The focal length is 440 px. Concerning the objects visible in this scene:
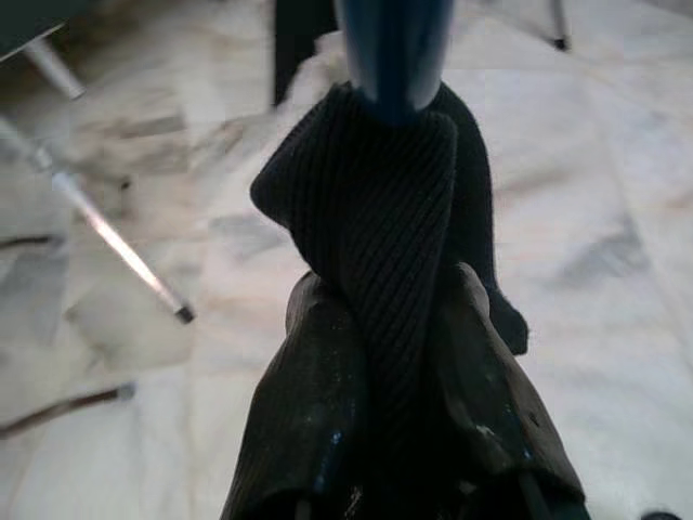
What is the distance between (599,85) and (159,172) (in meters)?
1.01

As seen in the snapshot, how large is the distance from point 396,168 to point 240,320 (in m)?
0.80

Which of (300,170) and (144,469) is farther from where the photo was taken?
(144,469)

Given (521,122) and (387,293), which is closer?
(387,293)

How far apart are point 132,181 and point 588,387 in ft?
3.41

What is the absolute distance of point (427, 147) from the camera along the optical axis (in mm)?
69

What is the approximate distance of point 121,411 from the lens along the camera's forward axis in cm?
79.1

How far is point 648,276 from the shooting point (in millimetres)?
765

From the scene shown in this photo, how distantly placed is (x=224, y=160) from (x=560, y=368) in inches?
32.12

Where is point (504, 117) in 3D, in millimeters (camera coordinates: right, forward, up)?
(334, 940, 302)

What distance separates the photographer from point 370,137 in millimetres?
68

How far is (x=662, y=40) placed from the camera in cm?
95.6

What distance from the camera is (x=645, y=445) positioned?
0.64 meters

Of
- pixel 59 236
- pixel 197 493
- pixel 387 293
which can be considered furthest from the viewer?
pixel 59 236

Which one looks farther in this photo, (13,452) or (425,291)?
(13,452)

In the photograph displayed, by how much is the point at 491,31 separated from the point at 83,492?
4.249 feet

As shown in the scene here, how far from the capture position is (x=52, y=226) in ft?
3.35

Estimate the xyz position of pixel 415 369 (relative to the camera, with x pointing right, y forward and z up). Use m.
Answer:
(0.009, 0.060, -0.015)

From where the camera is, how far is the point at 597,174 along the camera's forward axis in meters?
0.86

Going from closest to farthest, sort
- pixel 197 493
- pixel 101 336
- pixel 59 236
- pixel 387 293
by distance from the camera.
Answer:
pixel 387 293 < pixel 197 493 < pixel 101 336 < pixel 59 236

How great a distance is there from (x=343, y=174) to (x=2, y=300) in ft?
3.78

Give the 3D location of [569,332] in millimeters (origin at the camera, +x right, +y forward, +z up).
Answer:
(373, 737, -126)

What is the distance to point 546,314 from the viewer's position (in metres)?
0.76
